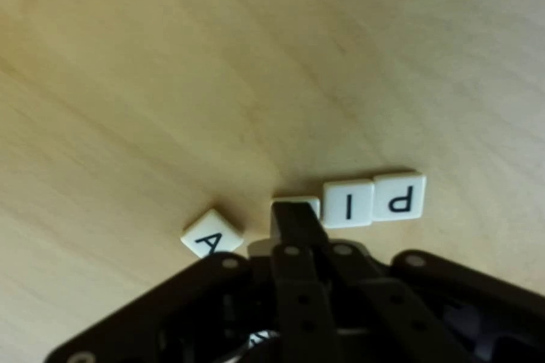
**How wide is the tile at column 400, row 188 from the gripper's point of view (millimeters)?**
19 millimeters

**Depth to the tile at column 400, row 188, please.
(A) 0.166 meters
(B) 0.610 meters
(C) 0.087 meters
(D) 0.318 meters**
(A) 0.166 meters

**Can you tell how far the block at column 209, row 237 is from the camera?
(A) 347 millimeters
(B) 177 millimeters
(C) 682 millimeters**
(B) 177 millimeters

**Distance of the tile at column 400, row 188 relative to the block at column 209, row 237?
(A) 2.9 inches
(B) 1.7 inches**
(A) 2.9 inches

